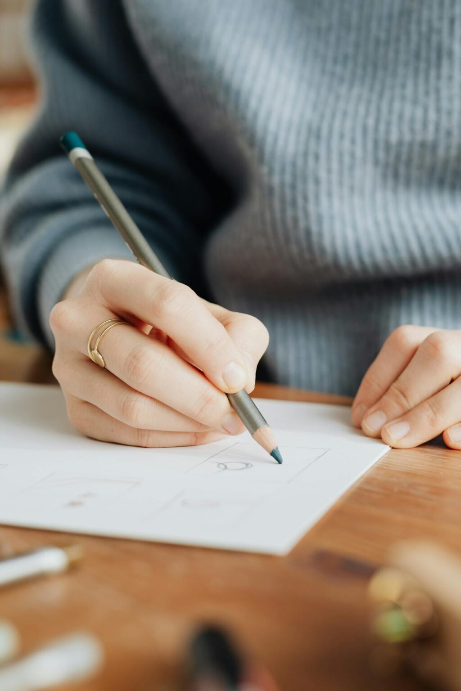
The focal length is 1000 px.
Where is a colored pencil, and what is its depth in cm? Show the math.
Pixel: (157, 267)
Opposite edges: (65, 135), (281, 461)
Size in pixels = sqrt((281 - 65)**2 + (461 - 135)**2) = 391 px
Actual size ~ 15.5 cm
Depth = focal length * actual size / size in pixels = 1000 * 15.5 / 391 = 39.6 cm
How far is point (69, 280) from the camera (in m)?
0.500
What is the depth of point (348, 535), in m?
0.295
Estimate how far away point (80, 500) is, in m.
0.320
